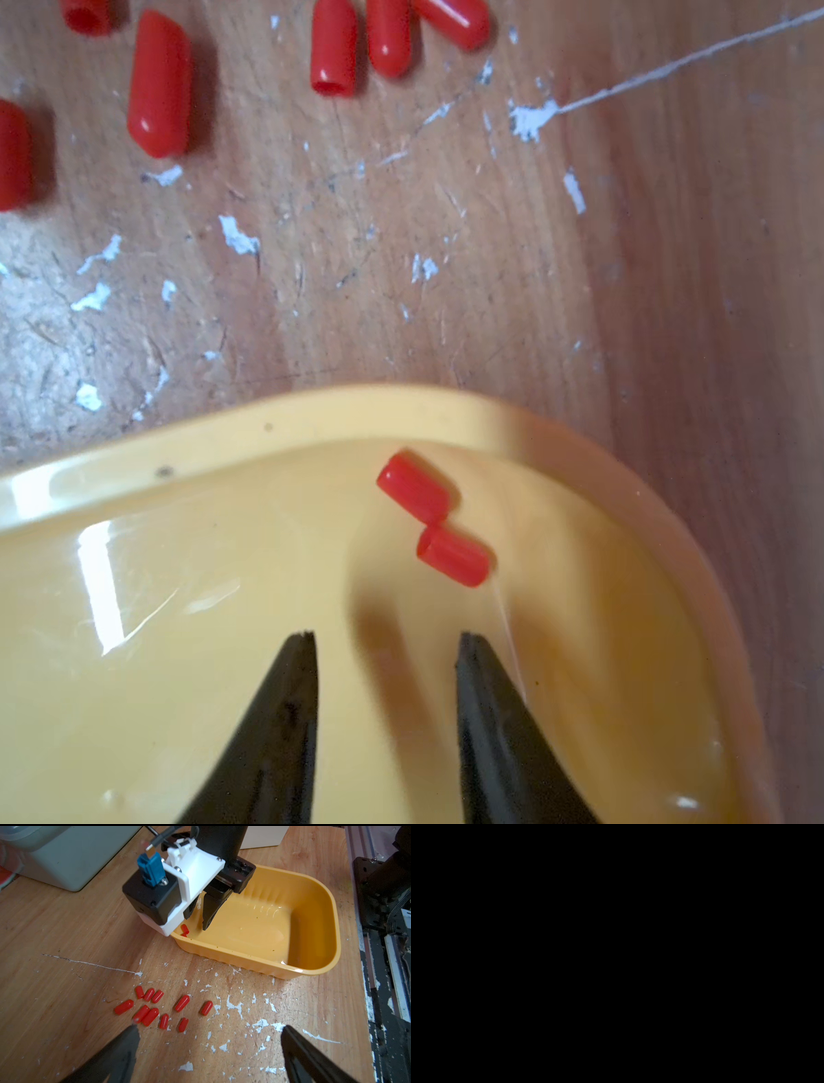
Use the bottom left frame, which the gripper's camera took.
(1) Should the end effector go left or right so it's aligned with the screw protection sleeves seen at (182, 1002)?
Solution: From what I can see, left.
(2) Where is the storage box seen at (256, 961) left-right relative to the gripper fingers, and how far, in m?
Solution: Just about 0.062 meters right.
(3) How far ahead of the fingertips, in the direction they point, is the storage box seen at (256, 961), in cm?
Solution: Something like 9.6 centimeters.
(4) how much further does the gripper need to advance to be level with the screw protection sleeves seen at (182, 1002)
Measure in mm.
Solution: I'd say 90 millimeters.
